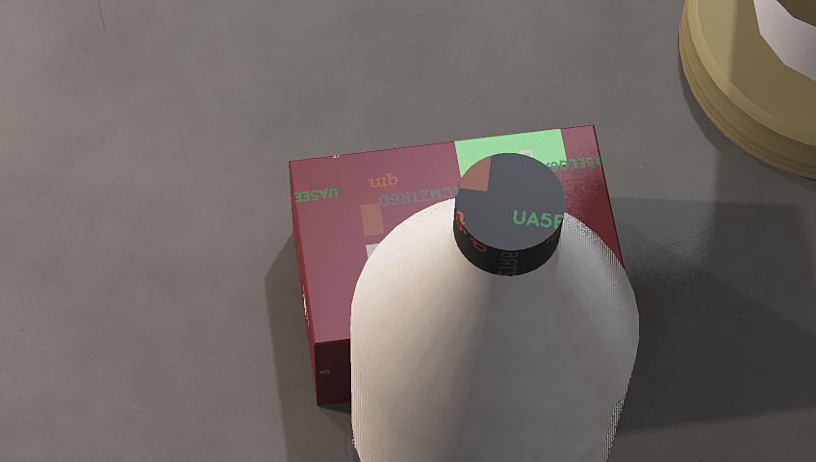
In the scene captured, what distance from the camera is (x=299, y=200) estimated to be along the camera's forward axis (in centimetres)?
86.5

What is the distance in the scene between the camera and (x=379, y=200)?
2.841 feet

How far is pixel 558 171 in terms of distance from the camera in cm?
87.3

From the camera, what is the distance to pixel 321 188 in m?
0.868

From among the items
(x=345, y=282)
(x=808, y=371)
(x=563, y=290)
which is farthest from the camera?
(x=808, y=371)

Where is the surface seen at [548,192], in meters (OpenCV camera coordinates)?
(0.038, -0.010, 0.588)

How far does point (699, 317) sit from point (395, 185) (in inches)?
5.79

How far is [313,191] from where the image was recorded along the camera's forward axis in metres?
0.867

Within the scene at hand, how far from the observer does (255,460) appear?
882 mm

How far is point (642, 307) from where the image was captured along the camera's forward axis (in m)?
0.916

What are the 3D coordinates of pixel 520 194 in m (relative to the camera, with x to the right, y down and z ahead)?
(0.031, -0.010, 0.587)

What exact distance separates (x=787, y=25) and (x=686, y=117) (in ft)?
0.230

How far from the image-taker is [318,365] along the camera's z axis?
85.5 cm

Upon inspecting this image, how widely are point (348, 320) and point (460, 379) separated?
223 millimetres

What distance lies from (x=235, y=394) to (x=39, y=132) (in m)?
0.153

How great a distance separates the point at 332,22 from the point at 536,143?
5.68 inches

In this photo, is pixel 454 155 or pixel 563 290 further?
pixel 454 155

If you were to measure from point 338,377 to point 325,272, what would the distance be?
0.046m

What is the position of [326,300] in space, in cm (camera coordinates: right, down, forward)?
(-3.2, 2.7, 84.5)

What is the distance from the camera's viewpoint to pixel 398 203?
86.6cm

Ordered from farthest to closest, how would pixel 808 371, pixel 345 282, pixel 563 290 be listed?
pixel 808 371
pixel 345 282
pixel 563 290

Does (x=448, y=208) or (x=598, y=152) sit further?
(x=598, y=152)

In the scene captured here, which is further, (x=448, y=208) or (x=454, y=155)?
(x=454, y=155)
